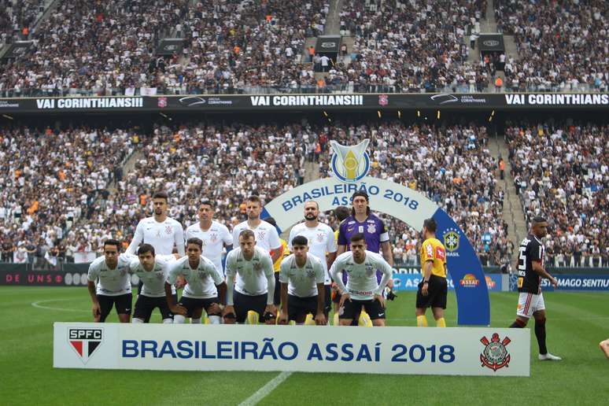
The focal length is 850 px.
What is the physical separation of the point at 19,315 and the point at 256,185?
20.1m

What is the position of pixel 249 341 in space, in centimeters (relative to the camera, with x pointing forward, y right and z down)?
(1069, -69, 174)

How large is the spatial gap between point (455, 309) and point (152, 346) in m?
13.5

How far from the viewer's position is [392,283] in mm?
12773

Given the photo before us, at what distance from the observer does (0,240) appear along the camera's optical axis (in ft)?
126

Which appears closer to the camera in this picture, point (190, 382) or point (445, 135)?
point (190, 382)

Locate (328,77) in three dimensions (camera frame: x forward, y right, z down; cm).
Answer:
(4419, 125, -652)

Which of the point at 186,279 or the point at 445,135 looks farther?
the point at 445,135

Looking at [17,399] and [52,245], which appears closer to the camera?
[17,399]

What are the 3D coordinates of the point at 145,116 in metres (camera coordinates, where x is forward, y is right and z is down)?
(46.75, -8.72, -4.78)

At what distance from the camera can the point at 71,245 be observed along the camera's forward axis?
122 feet

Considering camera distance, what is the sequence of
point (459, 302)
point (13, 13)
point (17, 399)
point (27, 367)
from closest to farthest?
point (17, 399) < point (27, 367) < point (459, 302) < point (13, 13)

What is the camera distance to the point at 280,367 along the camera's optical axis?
10617 millimetres

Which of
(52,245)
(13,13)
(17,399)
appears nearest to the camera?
(17,399)

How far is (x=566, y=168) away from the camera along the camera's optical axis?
39344 mm

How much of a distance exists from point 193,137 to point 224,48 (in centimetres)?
570

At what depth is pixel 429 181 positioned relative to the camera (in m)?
38.3

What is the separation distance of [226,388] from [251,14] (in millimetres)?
41235

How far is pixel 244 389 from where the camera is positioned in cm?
934

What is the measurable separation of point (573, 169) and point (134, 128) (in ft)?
75.4

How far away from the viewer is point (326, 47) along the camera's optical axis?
46.4 metres

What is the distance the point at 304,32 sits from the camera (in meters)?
47.7

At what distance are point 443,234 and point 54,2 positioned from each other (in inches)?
1700
